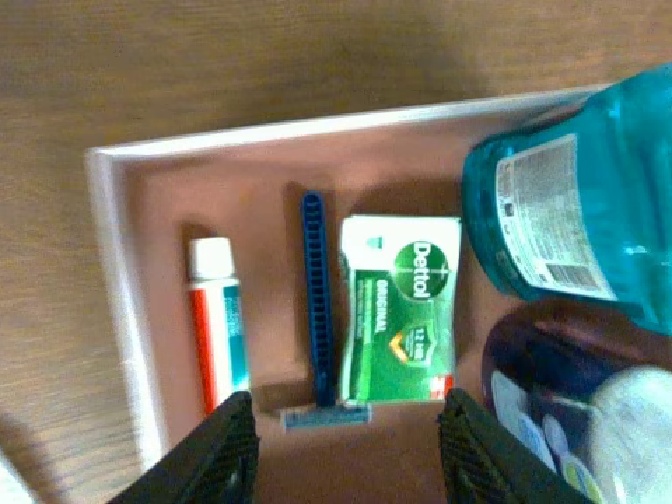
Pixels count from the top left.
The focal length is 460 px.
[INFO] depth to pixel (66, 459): 0.223 m
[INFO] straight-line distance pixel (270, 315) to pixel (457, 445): 0.161 m
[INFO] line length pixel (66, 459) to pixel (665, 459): 0.251 m
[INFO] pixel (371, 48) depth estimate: 0.236 m
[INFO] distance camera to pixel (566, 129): 0.152 m
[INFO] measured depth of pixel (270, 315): 0.233 m
